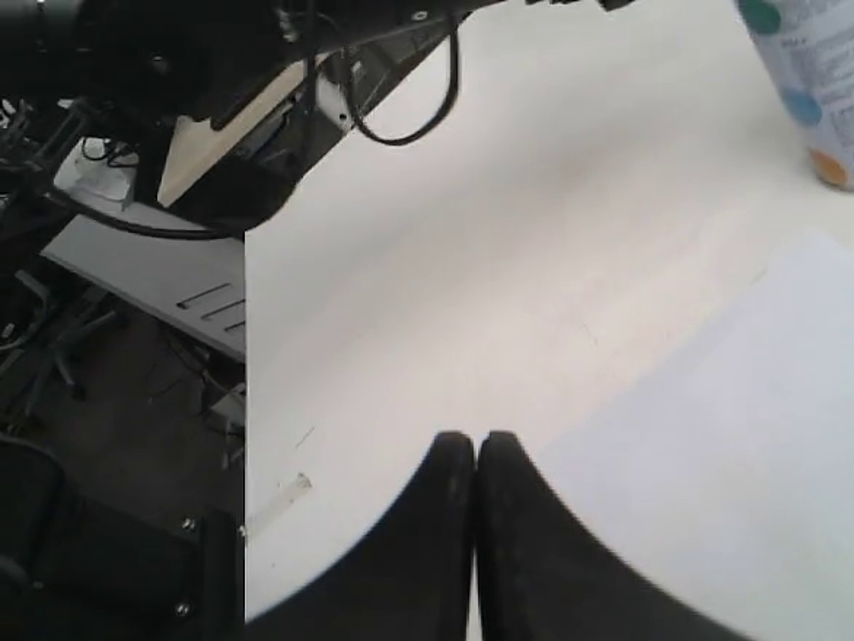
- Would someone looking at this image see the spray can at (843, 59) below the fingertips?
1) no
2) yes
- 1) no
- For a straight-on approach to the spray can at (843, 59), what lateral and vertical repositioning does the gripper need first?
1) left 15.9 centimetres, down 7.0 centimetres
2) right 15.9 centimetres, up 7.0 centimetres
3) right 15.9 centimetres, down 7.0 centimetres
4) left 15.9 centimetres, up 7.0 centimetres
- 2) right 15.9 centimetres, up 7.0 centimetres
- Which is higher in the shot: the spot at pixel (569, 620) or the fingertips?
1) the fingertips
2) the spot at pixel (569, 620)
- 1) the fingertips
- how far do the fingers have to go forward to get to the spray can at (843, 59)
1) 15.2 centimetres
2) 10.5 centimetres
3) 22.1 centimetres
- 3) 22.1 centimetres
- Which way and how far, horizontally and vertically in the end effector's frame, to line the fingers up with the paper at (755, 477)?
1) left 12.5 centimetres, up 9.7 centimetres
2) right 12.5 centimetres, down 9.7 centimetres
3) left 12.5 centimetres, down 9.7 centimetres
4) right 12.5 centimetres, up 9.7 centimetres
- 2) right 12.5 centimetres, down 9.7 centimetres
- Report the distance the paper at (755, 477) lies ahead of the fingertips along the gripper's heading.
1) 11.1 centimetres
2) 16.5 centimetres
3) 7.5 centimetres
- 2) 16.5 centimetres
